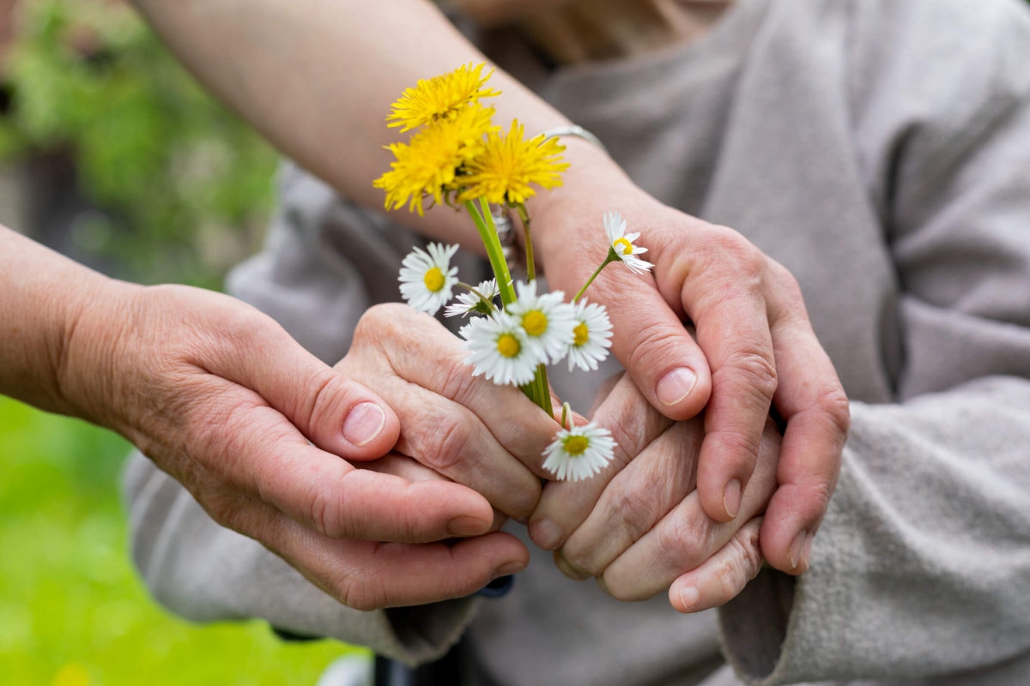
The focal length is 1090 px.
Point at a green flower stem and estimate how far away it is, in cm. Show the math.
Pixel: (508, 293)
Opposite edges: (479, 201), (551, 414)
Span in pixels = sqrt((551 - 479)^2 + (414 - 201)^2) = 225 px
Real span: about 8.1 cm
Distance from the camera = focal length * real span / span in pixels = 1090 * 8.1 / 225 = 39.2 cm
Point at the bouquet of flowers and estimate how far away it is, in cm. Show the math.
Pixel: (506, 184)
Opposite edges: (429, 79), (593, 471)
Span in pixels = sqrt((593 - 429)^2 + (471 - 79)^2) = 425 px
Real span: about 14.2 cm
Distance from the camera = focal length * real span / span in pixels = 1090 * 14.2 / 425 = 36.4 cm
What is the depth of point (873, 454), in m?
0.512
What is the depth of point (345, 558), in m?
0.420
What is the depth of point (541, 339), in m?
0.358
